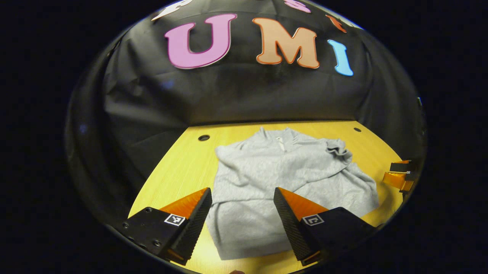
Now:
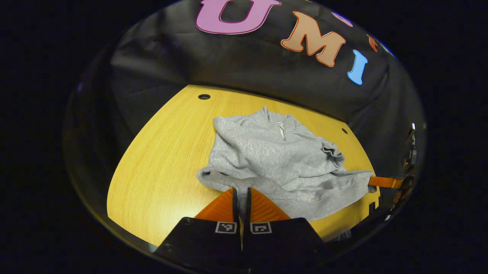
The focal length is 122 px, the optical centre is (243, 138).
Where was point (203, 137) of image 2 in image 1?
[208, 174]
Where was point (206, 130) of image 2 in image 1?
[210, 166]
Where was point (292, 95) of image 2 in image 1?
[291, 112]
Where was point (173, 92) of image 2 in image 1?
[177, 135]
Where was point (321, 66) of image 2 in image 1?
[307, 70]
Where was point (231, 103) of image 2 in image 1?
[232, 136]
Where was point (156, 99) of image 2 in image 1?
[162, 144]
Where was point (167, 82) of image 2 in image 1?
[169, 126]
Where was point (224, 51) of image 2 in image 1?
[209, 87]
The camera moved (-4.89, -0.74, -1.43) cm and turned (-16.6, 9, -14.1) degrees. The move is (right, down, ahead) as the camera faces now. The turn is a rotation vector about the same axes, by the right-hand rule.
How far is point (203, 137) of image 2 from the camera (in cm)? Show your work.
In image 1: (208, 174)
Lens distortion: too large to triangulate
Depth ≈ 31.7 cm
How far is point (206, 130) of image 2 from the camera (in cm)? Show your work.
In image 1: (210, 166)
Lens distortion: too large to triangulate
Depth ≈ 33.9 cm
